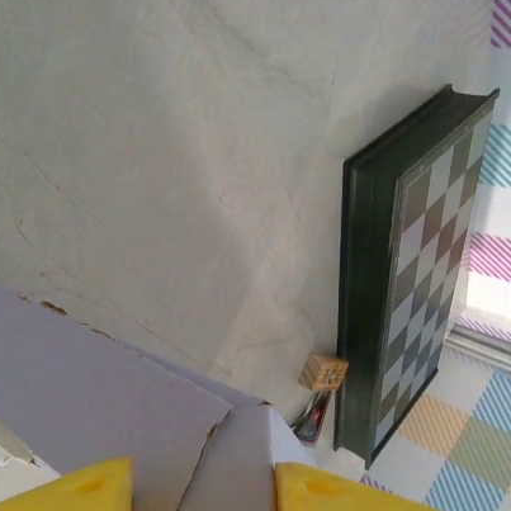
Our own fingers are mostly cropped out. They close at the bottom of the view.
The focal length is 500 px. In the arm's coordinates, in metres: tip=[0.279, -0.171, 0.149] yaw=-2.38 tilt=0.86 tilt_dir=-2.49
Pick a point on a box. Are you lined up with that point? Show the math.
Box: pixel (42, 374)
Going straight down, the gripper lands at: (186, 475)
Offset right in the picture: about 0.000 m
Offset up in the picture: about -0.001 m
Picture right, in the arm's axes = (cos(yaw), sin(yaw)) = (cos(-2.38), sin(-2.38)) = (-0.724, -0.690)
Picture up, in the arm's axes = (-sin(yaw), cos(yaw)) = (0.690, -0.724)
Move = offset right * picture right + offset up * picture up = 0.000 * (-0.724, -0.690) + (-0.001) * (0.690, -0.724) = (-0.001, 0.001) m
Goal = tip + move = (0.279, -0.171) + (-0.001, 0.001) = (0.278, -0.170) m
Length of the move = sqrt((-0.001)^2 + 0.001^2) = 0.001 m
Lined up (within 0.02 m)? 0.001 < 0.02, so yes
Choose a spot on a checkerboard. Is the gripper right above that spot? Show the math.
Checkerboard: pixel (416, 273)
Going straight down, the gripper lands at: (186, 475)
Offset right in the picture: about 0.367 m
Offset up in the picture: about -0.128 m (as if seen from straight overhead; perspective puts the point's pixel above the landing spot)
Picture right, in the arm's axes = (cos(yaw), sin(yaw)) = (cos(-2.38), sin(-2.38)) = (-0.724, -0.690)
Picture up, in the arm's axes = (-sin(yaw), cos(yaw)) = (0.690, -0.724)
Move = offset right * picture right + offset up * picture up = 0.367 * (-0.724, -0.690) + (-0.128) * (0.690, -0.724) = (-0.354, -0.161) m
Goal = tip + move = (0.279, -0.171) + (-0.354, -0.161) = (-0.075, -0.332) m
Length of the move = sqrt((-0.354)^2 + (-0.161)^2) = 0.389 m
Lined up (within 0.02 m)? 0.389 >= 0.02, so no
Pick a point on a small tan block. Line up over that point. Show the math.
Small tan block: pixel (322, 370)
Going straight down, the gripper lands at: (186, 475)
Offset right in the picture: about 0.273 m
Offset up in the picture: about -0.194 m (as if seen from straight overhead; perspective puts the point's pixel above the landing spot)
Picture right, in the arm's axes = (cos(yaw), sin(yaw)) = (cos(-2.38), sin(-2.38)) = (-0.724, -0.690)
Picture up, in the arm's axes = (-sin(yaw), cos(yaw)) = (0.690, -0.724)
Move = offset right * picture right + offset up * picture up = 0.273 * (-0.724, -0.690) + (-0.194) * (0.690, -0.724) = (-0.332, -0.048) m
Goal = tip + move = (0.279, -0.171) + (-0.332, -0.048) = (-0.053, -0.219) m
Length of the move = sqrt((-0.332)^2 + (-0.048)^2) = 0.335 m
Lined up before moving (within 0.02 m)? 0.335 >= 0.02, so no
